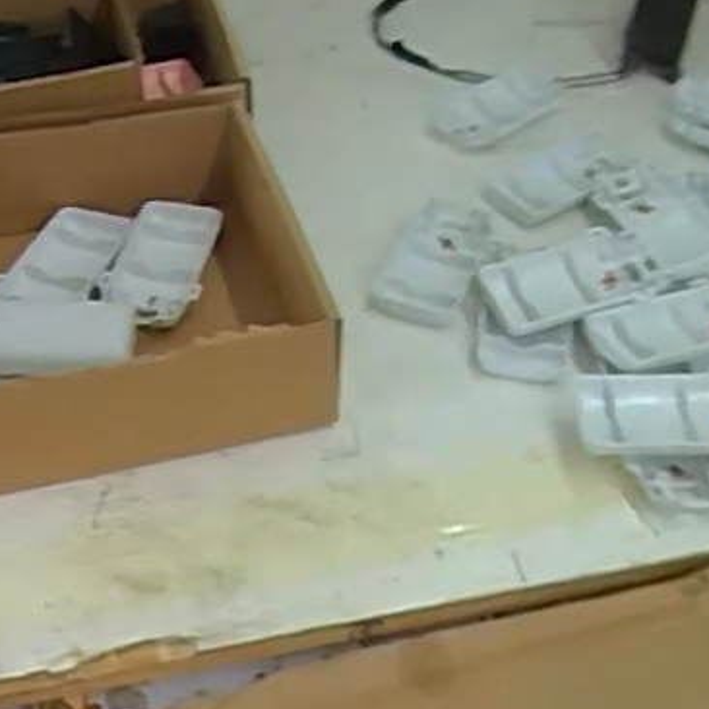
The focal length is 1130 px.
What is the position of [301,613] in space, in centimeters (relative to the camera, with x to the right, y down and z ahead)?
(-2.2, 10.7, 47.0)

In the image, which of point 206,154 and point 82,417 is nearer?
point 82,417

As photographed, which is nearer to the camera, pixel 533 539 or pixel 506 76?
pixel 533 539

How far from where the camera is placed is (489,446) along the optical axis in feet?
1.763

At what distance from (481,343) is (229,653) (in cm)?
21.0

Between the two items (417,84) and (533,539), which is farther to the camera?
(417,84)

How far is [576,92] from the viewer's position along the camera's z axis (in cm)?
74.1

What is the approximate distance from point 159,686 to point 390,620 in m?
0.100

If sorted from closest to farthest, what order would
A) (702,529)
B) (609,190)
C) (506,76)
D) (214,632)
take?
(214,632) < (702,529) < (609,190) < (506,76)

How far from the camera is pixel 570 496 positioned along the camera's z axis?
0.518m

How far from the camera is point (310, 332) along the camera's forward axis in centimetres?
48.9

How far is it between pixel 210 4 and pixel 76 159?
19.7 centimetres

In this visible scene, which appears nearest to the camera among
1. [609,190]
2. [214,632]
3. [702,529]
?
[214,632]

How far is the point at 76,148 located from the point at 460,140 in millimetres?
238

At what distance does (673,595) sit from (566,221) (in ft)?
0.795

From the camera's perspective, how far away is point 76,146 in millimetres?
600

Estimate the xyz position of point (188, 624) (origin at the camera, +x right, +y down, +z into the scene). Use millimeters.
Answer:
(-68, 111, 463)

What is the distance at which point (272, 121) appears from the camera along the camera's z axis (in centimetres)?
74.1

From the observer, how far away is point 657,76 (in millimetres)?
757

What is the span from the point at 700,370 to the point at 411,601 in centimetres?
18.6

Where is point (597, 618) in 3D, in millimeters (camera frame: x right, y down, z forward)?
(104, 113, 489)

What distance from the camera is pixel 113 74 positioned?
611 mm

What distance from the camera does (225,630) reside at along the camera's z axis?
0.461 meters
